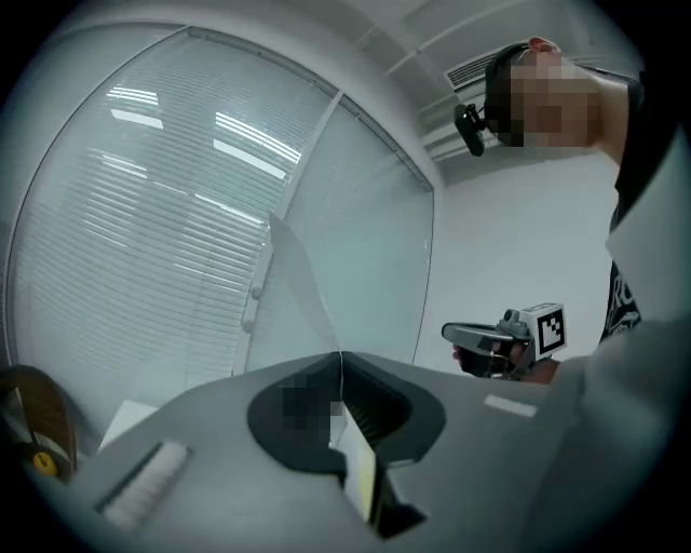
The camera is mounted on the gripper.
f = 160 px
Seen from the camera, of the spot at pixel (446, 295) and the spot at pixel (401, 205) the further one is the spot at pixel (446, 295).
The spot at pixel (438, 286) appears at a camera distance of one hundred twenty-four centimetres.
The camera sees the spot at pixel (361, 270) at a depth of seventy-seven centimetres.
